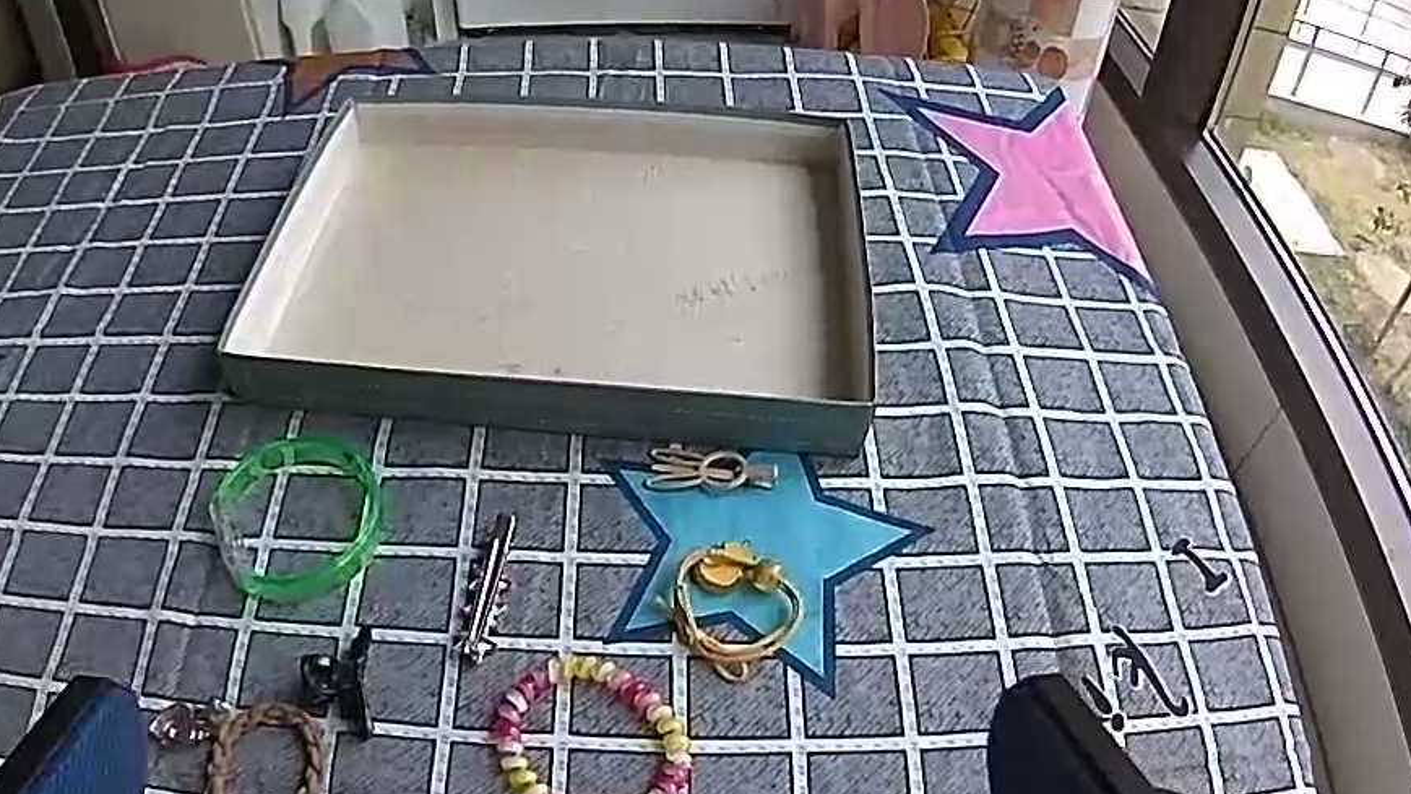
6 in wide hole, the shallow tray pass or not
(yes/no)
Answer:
no
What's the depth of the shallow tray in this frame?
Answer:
around 19.4 in
